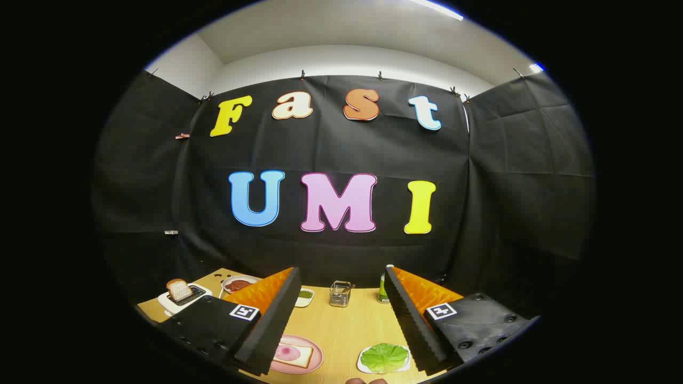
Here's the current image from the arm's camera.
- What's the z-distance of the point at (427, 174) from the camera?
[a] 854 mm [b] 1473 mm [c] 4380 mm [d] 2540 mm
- a
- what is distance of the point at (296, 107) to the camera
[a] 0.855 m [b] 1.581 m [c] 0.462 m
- a
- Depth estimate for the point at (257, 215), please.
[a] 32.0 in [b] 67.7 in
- a
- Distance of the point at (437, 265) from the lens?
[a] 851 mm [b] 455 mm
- a
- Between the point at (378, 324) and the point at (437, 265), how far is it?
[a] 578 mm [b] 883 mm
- a
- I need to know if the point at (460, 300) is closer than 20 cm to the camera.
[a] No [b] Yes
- b
